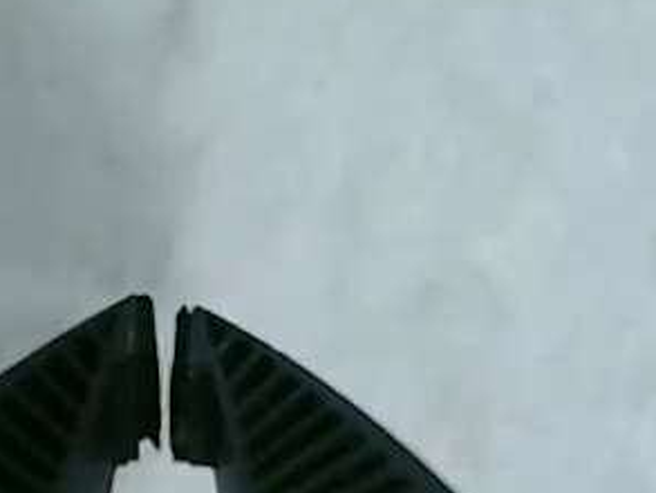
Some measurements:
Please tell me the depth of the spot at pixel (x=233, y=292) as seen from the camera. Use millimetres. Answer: Approx. 132 mm.
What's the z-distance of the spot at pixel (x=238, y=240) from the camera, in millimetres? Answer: Approx. 130 mm.
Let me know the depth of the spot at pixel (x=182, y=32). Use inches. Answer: Approx. 5 in.
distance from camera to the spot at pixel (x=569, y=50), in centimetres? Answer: Approx. 13 cm.
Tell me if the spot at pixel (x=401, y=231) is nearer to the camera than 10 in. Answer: Yes.
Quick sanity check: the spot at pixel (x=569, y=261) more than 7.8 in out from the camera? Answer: No.
